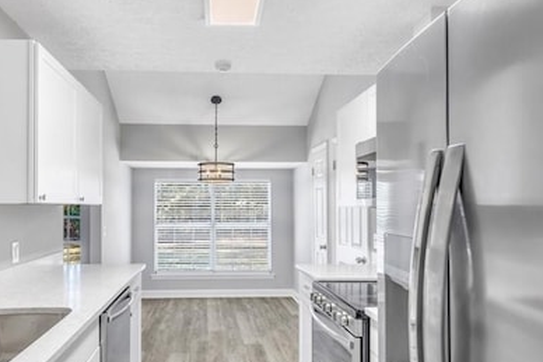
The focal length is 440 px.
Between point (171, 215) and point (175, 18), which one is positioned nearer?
point (175, 18)

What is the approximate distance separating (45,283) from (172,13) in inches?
66.1

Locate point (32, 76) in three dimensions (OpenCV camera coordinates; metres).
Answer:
(-1.18, -0.52, 2.07)

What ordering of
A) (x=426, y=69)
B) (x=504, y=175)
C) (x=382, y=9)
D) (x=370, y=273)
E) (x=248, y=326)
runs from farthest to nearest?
(x=248, y=326) → (x=370, y=273) → (x=382, y=9) → (x=426, y=69) → (x=504, y=175)

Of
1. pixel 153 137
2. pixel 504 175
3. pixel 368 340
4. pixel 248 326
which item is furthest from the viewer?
pixel 153 137

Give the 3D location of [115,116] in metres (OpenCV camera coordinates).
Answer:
(-2.12, -0.87, 5.78)

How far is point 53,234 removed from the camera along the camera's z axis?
3171 mm

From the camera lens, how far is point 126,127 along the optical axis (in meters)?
6.12

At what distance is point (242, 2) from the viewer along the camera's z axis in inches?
92.7

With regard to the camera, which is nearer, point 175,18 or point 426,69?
point 426,69

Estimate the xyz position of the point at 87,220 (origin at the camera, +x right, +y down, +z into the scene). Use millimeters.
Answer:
(-2458, 522, 5594)

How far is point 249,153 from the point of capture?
21.0ft

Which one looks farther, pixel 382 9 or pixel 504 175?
pixel 382 9

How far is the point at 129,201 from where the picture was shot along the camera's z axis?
6647 millimetres

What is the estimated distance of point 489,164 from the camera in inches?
28.1

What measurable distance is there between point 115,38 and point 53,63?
0.50m

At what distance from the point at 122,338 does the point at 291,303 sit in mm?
4318

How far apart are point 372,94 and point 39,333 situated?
7.50 ft

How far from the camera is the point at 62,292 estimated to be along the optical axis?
83.5 inches

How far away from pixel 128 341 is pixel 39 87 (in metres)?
1.59

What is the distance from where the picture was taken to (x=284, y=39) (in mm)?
2802

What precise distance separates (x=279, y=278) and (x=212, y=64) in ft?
14.8

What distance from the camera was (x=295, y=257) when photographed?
7.01 m
